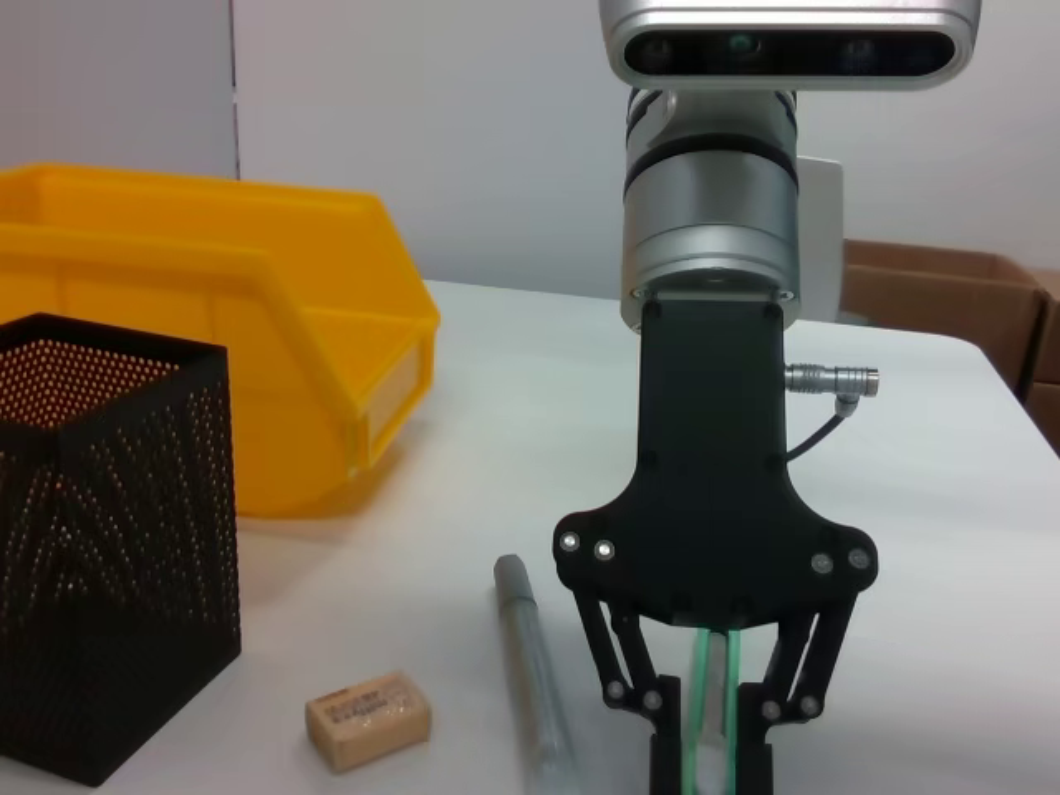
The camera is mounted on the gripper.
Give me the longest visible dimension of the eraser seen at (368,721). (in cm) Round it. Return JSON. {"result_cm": 4}
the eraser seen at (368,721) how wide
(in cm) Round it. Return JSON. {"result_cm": 2}
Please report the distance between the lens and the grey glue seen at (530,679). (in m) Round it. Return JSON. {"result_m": 0.32}
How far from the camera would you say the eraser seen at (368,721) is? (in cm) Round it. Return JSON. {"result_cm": 30}
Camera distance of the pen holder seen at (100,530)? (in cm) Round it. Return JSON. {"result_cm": 27}
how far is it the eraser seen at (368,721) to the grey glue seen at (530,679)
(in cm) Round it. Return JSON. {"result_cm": 5}
